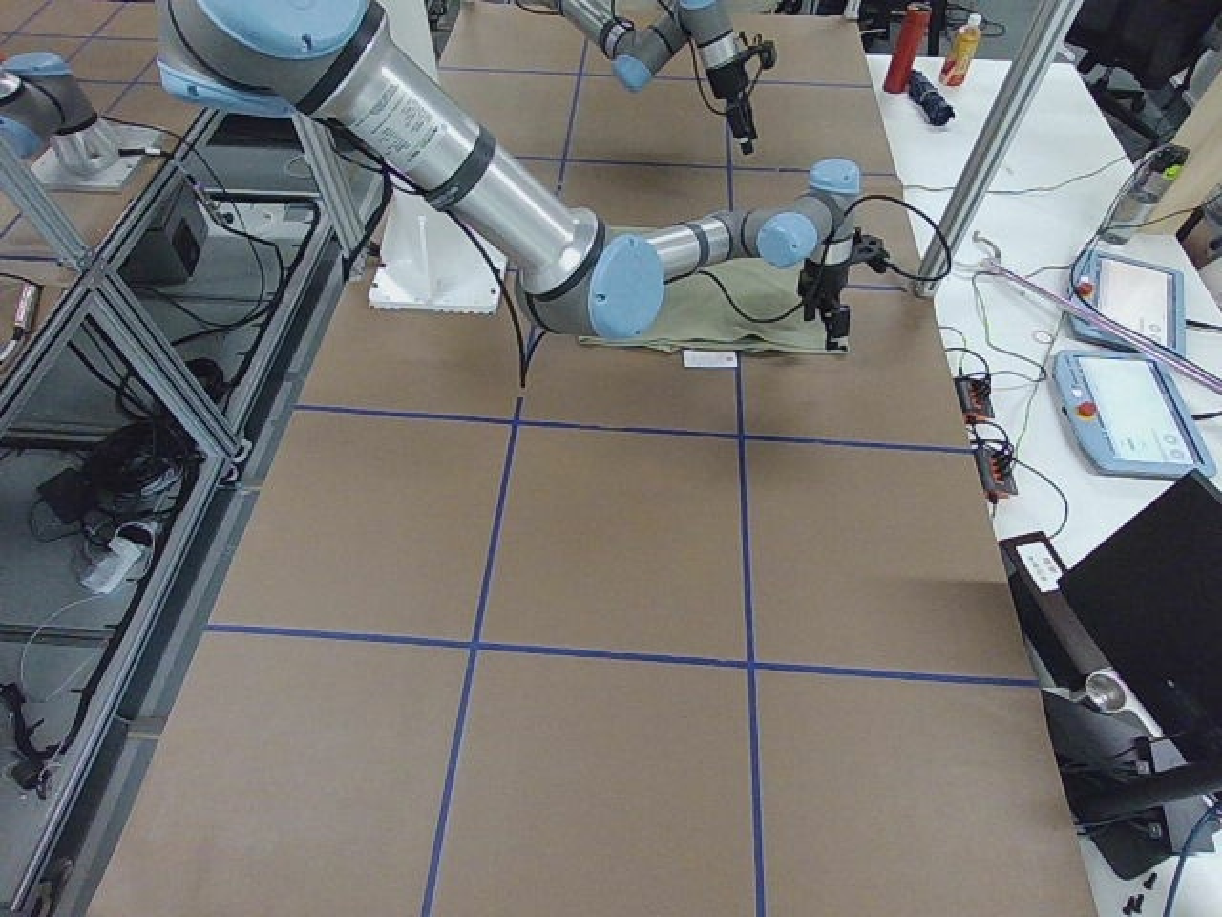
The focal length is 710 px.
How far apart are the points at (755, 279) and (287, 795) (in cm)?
120.3
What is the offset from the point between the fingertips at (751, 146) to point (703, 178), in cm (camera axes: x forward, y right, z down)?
21.5, -7.0, -1.5
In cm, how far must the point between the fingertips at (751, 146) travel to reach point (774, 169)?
25.3
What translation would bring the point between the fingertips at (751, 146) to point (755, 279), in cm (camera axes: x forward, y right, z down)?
-0.2, 0.8, 27.7
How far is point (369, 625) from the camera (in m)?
1.036
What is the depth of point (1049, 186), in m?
1.835
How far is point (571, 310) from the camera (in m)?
0.795
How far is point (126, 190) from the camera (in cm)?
166.4
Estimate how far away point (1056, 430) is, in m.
1.371
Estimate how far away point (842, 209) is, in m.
1.069
